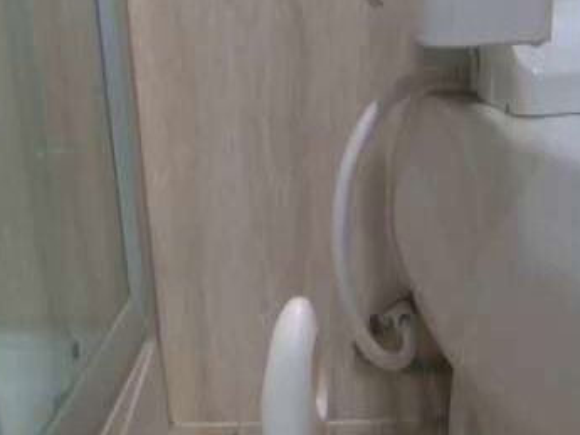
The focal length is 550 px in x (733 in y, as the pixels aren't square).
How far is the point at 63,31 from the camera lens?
0.687 meters

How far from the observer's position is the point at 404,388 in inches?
31.02

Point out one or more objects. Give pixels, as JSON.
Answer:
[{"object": "toilet brush", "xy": [290, 388]}]

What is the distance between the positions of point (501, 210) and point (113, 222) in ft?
1.799

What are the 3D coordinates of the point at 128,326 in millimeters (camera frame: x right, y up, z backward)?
(-231, -116, -766)

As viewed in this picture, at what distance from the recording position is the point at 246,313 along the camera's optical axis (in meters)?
0.768

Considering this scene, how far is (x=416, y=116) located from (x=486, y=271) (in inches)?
6.84

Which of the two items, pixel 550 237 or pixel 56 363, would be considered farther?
pixel 56 363

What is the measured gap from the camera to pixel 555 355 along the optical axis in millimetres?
326

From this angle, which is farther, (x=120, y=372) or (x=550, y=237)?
(x=120, y=372)

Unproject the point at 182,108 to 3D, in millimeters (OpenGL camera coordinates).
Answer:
(-145, 107, -739)

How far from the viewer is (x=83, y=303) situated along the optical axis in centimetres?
72.2

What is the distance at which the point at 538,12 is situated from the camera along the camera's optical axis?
0.869 ft

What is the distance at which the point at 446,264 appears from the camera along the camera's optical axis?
0.467 metres

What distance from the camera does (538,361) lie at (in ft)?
1.128

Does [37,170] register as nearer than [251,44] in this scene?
Yes

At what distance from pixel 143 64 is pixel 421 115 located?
1.267 feet

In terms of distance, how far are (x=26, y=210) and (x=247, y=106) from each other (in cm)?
29.1
